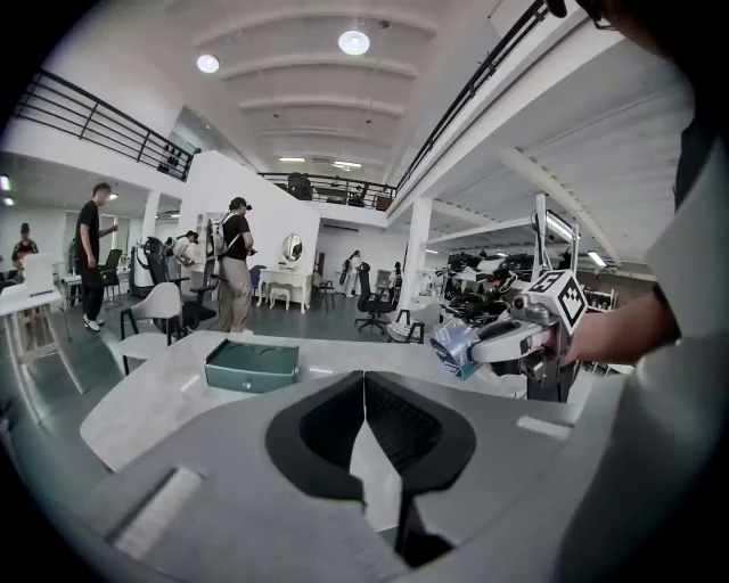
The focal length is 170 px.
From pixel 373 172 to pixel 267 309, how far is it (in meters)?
8.032

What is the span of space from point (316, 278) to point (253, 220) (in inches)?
80.49

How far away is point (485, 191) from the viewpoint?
2.435m

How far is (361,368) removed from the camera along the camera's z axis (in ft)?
2.085

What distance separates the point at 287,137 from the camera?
18.635 feet

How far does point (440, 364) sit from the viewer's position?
2.371 feet

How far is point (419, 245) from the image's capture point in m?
2.835

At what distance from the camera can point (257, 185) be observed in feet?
11.004

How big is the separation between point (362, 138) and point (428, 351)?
26.525 feet

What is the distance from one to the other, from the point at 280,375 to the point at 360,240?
17.972 feet

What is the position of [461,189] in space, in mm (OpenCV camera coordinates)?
(1723, -1771, 2597)

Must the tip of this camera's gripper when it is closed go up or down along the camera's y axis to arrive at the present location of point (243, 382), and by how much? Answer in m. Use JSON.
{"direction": "down", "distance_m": 0.204}

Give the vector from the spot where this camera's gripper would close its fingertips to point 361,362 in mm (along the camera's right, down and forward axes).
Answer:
(-24, 255, 568)

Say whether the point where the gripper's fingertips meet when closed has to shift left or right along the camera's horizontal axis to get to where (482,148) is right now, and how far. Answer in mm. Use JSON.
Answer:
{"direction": "right", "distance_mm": 1145}

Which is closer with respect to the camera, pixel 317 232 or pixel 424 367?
pixel 424 367

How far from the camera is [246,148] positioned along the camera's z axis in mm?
5221

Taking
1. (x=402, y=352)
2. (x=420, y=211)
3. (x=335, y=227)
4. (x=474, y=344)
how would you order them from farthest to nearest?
(x=335, y=227) → (x=420, y=211) → (x=402, y=352) → (x=474, y=344)

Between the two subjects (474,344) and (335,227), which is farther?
(335,227)

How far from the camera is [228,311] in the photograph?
1.943m

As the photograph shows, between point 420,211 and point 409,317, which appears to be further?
point 420,211

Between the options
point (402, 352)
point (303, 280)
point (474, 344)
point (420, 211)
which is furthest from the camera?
point (303, 280)

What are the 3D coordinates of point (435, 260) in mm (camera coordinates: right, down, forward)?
(3004, -1209, 7014)

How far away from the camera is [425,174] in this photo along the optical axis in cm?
249.4

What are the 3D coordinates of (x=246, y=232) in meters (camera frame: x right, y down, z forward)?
(-1.431, -0.671, 1.784)

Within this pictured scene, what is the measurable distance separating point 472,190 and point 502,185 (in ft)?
1.861

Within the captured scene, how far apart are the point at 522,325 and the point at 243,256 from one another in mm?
2457

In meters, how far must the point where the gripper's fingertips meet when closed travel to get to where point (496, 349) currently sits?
0.169
